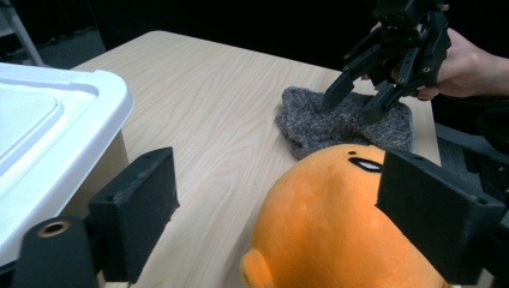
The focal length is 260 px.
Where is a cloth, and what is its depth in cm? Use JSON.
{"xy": [315, 129], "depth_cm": 32.3}
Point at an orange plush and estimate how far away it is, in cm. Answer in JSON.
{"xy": [329, 243], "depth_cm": 14.4}
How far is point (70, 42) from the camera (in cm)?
211.9
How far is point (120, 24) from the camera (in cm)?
135.7
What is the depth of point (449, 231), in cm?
6.9
